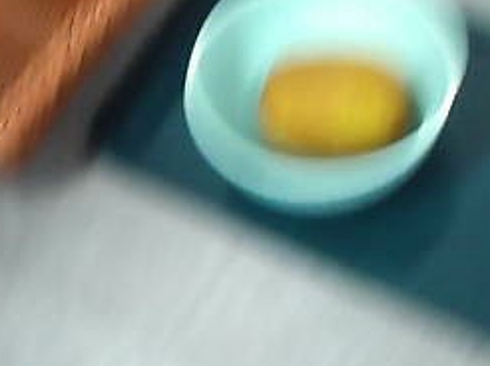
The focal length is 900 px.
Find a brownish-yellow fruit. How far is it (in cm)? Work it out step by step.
Pixel: (325, 104)
Edge pixels: (259, 107), (411, 107)
Size in the image = 411 − 259 = 152 px
True size ≈ 6.9 cm
Distance from the camera = focal length × true size / size in the image = 900 × 6.9 / 152 = 40.9 cm
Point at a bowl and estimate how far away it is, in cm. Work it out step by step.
Pixel: (329, 2)
Edge pixels: (201, 34), (444, 122)
Size in the image = √((444 − 201)² + (122 − 34)²) = 258 px
True size ≈ 12.1 cm
Distance from the camera = focal length × true size / size in the image = 900 × 12.1 / 258 = 42.2 cm
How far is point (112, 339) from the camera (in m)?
0.424
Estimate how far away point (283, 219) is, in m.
0.431
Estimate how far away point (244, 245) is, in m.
0.433
